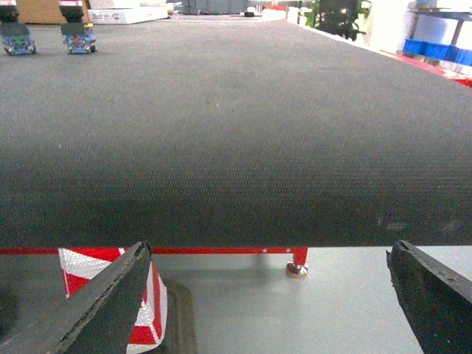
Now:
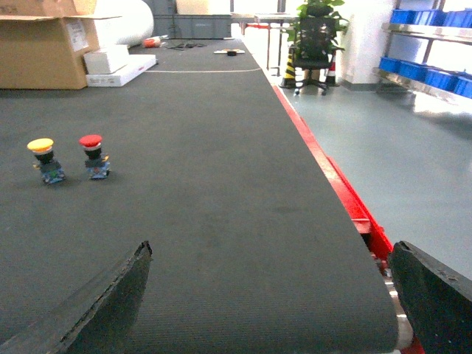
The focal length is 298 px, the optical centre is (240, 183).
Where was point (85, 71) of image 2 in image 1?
[87, 6]
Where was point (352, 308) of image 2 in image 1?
out of view
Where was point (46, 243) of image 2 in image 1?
out of view
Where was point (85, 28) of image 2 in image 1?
out of view
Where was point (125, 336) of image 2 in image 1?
on the gripper
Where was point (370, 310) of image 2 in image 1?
out of view
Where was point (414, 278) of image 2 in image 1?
on the gripper
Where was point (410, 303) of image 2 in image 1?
on the gripper
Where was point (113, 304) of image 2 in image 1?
on the gripper
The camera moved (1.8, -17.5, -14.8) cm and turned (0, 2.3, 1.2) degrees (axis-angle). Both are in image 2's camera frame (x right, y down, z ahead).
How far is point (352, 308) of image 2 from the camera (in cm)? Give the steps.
Match in image 1: out of view, so can't triangulate
Depth by eye ≈ 34.4 cm
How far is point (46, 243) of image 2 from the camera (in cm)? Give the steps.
Match in image 1: out of view, so can't triangulate
Depth by eye ≈ 41.5 cm
